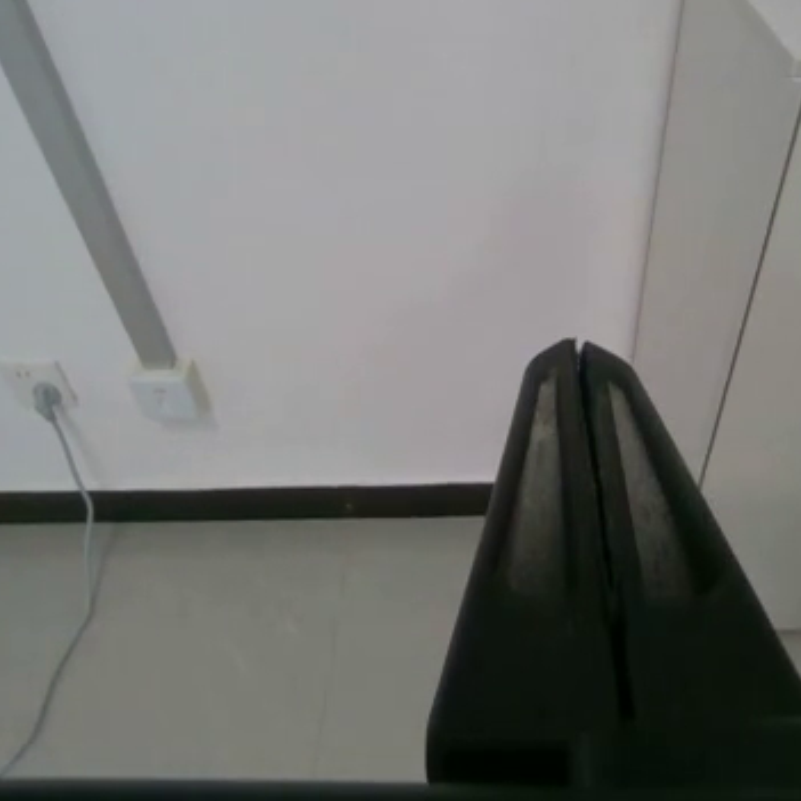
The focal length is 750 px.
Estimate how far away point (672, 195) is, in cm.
60.4
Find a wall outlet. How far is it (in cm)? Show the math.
Pixel: (167, 389)
Endpoints: (138, 400), (201, 387)
Apparent span = √((201 − 138)² + (400 − 387)²) = 64 px
True span ≈ 6.8 cm
Depth = focal length × true span / apparent span = 750 × 6.8 / 64 = 79.7 cm
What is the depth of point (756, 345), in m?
0.472
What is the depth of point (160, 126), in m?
0.621
